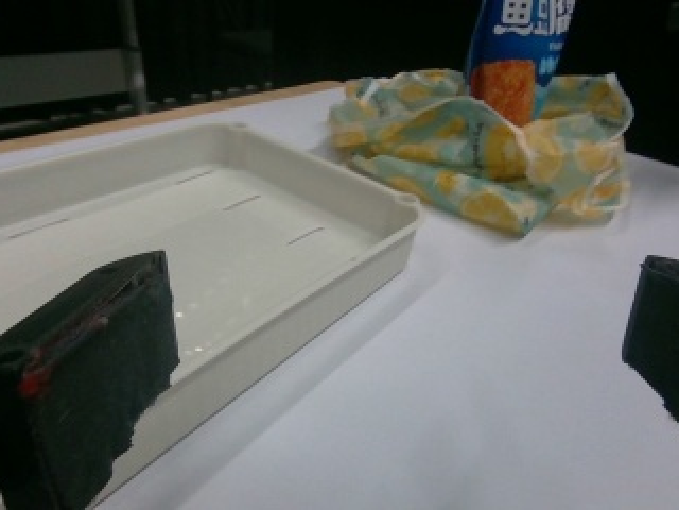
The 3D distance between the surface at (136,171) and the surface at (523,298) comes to 0.283 m.
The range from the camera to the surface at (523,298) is 0.287 m.
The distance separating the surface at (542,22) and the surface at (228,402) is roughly 0.399 m.
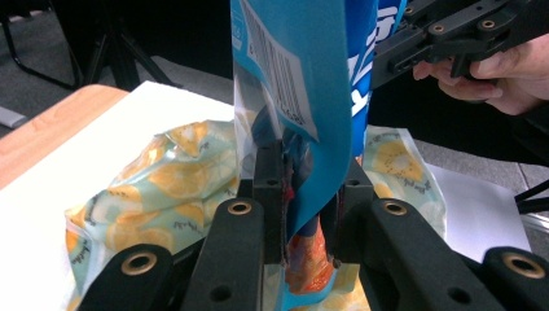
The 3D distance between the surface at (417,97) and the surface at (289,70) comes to 1.109 m.
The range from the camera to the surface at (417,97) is 1.026 m.
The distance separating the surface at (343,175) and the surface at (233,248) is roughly 0.032 m.
